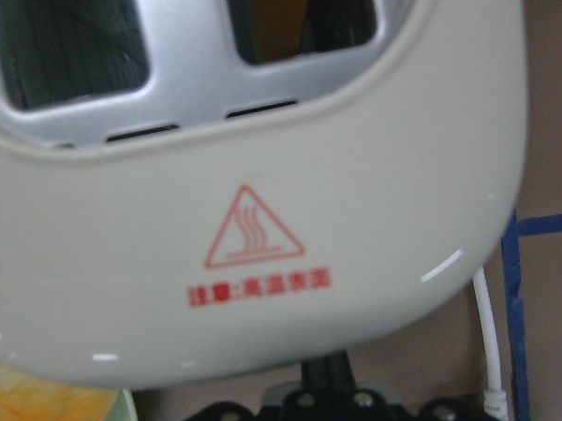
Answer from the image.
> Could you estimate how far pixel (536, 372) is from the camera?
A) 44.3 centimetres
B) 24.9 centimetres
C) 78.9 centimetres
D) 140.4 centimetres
B
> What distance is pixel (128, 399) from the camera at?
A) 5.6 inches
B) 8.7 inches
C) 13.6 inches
B
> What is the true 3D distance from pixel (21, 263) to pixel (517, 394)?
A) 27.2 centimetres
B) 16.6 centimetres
A
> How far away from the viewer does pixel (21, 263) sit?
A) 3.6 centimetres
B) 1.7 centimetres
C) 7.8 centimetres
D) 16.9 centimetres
C
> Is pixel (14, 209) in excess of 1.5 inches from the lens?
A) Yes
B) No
A
